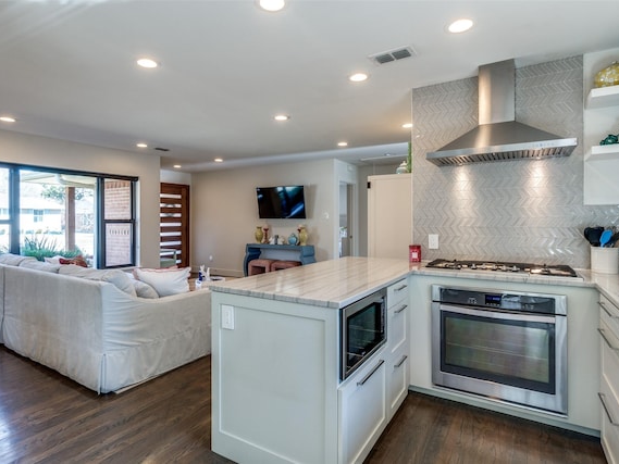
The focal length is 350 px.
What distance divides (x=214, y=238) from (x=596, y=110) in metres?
7.55

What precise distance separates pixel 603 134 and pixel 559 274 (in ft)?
3.60

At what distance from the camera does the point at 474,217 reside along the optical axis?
2943 mm

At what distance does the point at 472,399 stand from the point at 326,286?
1.47 metres

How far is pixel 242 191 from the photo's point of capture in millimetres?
8168

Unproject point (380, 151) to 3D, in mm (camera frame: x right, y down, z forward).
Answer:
(1310, -1497, 6505)

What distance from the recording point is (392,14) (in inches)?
79.2

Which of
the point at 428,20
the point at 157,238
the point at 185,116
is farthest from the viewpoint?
the point at 157,238

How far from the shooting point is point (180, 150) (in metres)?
5.98

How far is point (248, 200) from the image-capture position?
8077 millimetres

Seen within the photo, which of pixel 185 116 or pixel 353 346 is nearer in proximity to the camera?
pixel 353 346

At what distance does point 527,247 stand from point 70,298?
146 inches

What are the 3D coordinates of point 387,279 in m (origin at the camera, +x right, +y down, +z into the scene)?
(0.48, 0.29, 2.16)

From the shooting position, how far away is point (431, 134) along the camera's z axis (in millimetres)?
3125

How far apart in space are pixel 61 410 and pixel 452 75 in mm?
3884

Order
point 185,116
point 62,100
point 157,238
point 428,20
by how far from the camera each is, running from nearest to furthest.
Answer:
1. point 428,20
2. point 62,100
3. point 185,116
4. point 157,238

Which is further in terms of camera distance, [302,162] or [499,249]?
[302,162]

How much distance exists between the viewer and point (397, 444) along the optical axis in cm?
207

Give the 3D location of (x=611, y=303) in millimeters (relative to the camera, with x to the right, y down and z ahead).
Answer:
(1525, 362, 1787)

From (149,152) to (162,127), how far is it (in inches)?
77.4

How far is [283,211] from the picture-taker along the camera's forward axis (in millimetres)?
7444

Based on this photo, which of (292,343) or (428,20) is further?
(428,20)

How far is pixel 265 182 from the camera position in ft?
25.8
